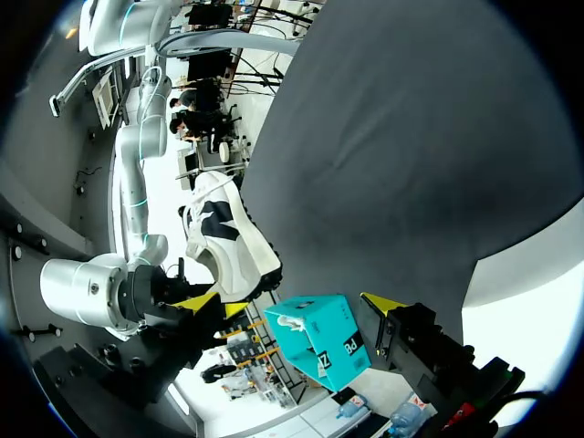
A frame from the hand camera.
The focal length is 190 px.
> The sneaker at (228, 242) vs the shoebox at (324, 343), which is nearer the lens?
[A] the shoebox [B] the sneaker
[B]
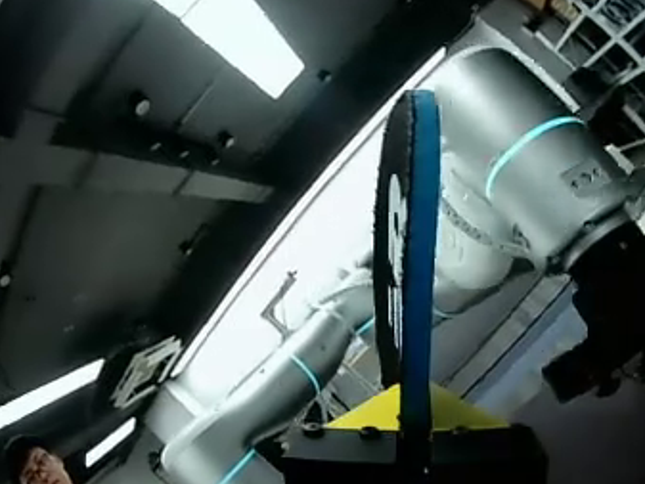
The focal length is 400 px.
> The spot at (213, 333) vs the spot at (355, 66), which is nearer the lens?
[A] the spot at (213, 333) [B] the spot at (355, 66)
[B]
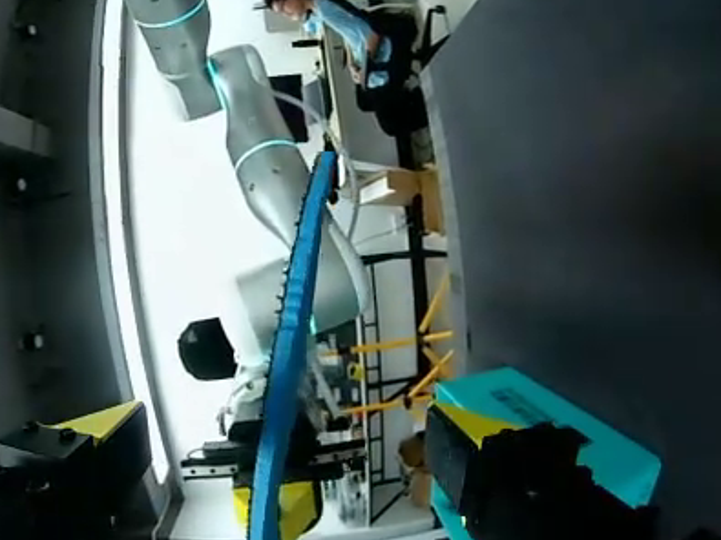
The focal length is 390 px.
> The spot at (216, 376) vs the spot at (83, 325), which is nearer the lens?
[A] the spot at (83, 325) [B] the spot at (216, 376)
[B]
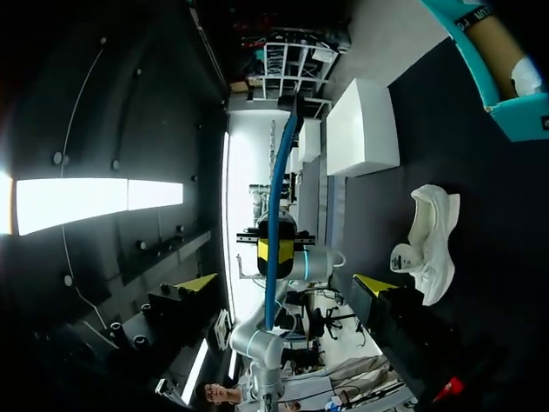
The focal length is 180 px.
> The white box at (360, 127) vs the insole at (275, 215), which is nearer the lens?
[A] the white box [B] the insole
[B]
